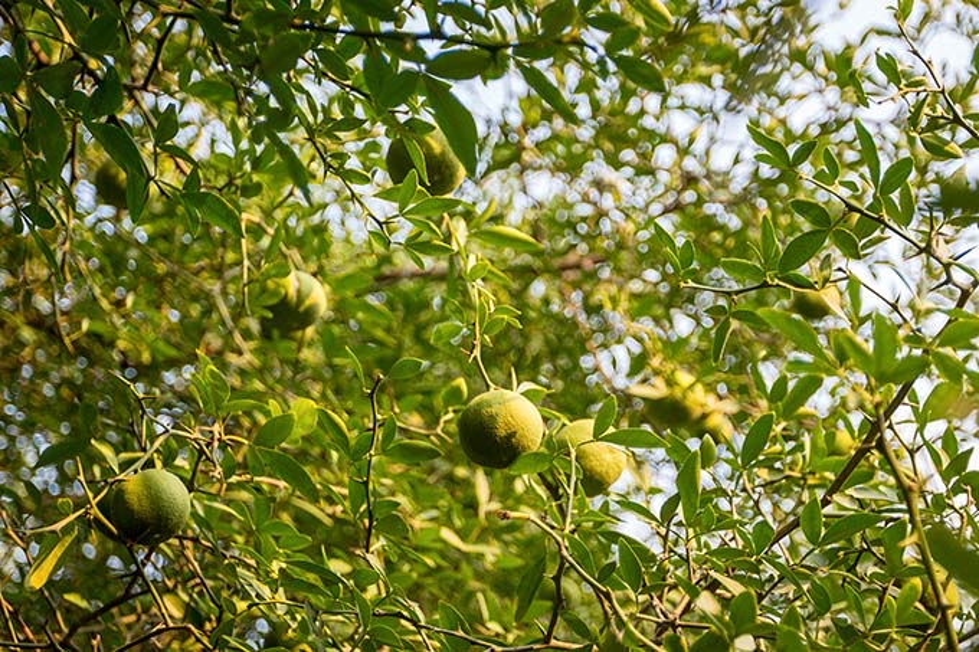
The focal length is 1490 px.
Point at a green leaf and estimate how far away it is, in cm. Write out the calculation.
Location: (454, 123)
Edge pixels: (431, 77), (475, 173)
Apparent span = √((475 − 431)² + (173 − 77)²) = 106 px
True span ≈ 4.1 cm
Distance from the camera = focal length × true span ÷ apparent span = 1490 × 4.1 ÷ 106 = 57.6 cm
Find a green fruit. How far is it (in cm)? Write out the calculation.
Location: (500, 428)
Edge pixels: (459, 441), (540, 416)
Apparent span = √((540 − 459)² + (441 − 416)²) = 85 px
True span ≈ 4.2 cm
Distance from the camera = focal length × true span ÷ apparent span = 1490 × 4.2 ÷ 85 = 73.6 cm
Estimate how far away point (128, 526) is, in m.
0.728
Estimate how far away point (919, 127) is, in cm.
75.8
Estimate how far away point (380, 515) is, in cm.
78.1
